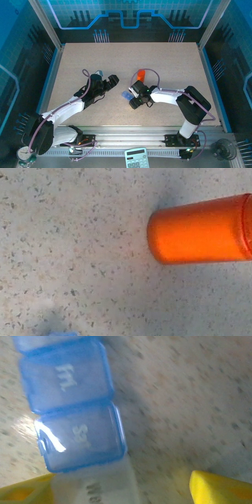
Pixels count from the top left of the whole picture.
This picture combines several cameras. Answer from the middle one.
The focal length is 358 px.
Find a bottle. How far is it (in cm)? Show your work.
Pixel: (219, 227)
Edge pixels: (216, 199), (223, 261)
Span in the image = √((223 − 216)² + (261 − 199)²) = 62 px
Real span ≈ 4.9 cm
Distance from the camera = focal length × real span ÷ span in the image = 358 × 4.9 ÷ 62 = 28.3 cm
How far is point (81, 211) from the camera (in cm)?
26.4
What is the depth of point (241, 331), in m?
0.425
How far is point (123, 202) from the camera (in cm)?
29.8
